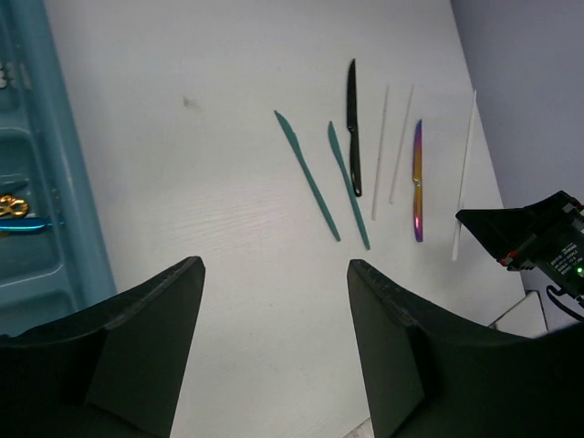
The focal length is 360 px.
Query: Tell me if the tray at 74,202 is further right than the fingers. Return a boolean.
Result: false
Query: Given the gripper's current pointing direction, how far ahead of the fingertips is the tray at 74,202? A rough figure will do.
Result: The tray at 74,202: 8 centimetres.
